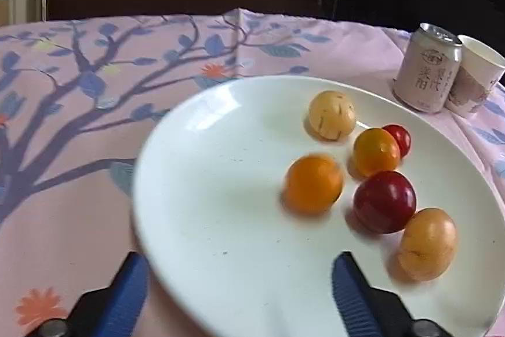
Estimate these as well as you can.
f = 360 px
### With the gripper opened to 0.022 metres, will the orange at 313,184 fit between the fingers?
No

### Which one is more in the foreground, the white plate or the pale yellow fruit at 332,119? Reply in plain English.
the white plate

